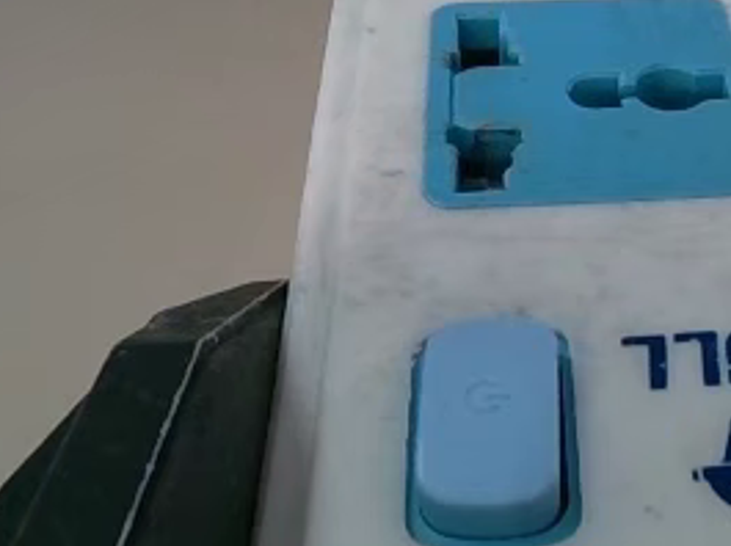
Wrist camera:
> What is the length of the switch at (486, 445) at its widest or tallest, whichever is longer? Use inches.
Estimated 0.7 in.
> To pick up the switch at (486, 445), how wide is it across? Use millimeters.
I'd estimate 10 mm.
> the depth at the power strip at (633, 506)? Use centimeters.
About 7.6 cm.
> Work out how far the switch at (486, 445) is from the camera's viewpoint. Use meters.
Close to 0.076 m.
